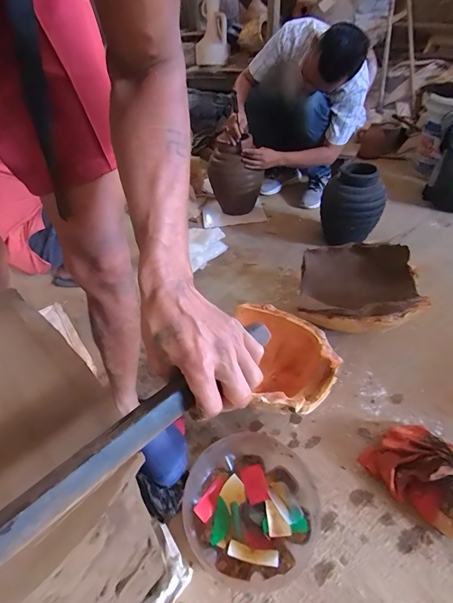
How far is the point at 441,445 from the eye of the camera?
0.656 m

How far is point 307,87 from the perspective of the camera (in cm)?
123.8

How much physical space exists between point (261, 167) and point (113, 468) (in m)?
1.423

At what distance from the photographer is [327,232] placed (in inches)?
53.93

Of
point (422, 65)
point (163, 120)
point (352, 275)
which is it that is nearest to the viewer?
point (163, 120)

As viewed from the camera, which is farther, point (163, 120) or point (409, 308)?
point (409, 308)

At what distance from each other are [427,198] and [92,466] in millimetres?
1944

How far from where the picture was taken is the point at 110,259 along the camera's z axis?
509 millimetres

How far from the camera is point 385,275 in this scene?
104.7 cm

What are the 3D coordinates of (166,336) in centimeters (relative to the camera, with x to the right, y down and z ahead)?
(-5.3, 3.2, 29.5)

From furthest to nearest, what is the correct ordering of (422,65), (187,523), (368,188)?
1. (422,65)
2. (368,188)
3. (187,523)

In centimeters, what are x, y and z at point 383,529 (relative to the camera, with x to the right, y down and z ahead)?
(30.5, 44.5, 64.5)

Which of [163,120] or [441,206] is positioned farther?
[441,206]

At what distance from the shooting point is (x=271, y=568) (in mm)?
592

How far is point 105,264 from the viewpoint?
1.681 feet

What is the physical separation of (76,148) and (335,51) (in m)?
1.048

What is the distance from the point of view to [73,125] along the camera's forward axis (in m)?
0.411

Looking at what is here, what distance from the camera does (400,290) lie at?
1.022 m

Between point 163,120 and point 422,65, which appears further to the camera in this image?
point 422,65

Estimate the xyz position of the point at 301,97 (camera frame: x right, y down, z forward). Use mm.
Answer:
(303, -826, 1338)

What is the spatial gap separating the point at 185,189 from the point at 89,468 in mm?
269

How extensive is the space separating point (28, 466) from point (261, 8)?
8.927ft

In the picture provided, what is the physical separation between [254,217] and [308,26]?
752 millimetres
